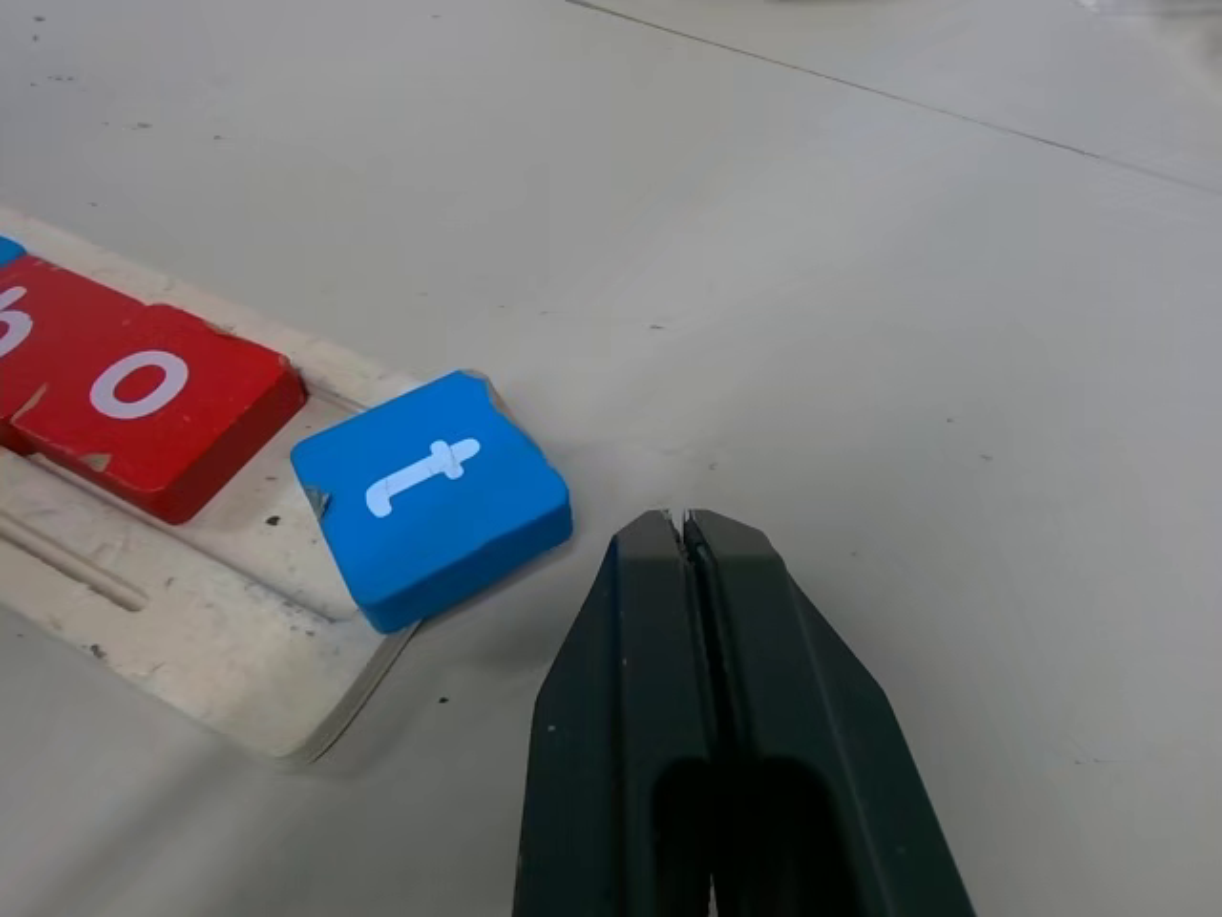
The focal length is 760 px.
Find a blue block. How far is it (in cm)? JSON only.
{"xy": [440, 497], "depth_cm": 10.2}
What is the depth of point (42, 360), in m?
0.118
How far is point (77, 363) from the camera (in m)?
0.118
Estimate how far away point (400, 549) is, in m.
0.097
